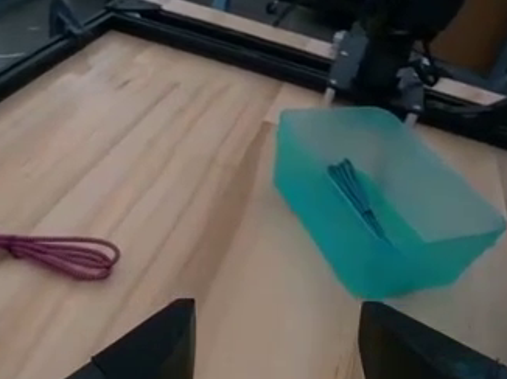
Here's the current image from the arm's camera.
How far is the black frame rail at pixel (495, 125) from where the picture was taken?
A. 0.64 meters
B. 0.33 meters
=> A
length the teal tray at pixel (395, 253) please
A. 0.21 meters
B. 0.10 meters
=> A
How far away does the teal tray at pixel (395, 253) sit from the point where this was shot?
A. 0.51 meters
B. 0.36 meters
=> B
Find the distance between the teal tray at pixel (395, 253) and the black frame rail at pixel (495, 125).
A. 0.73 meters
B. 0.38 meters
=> B
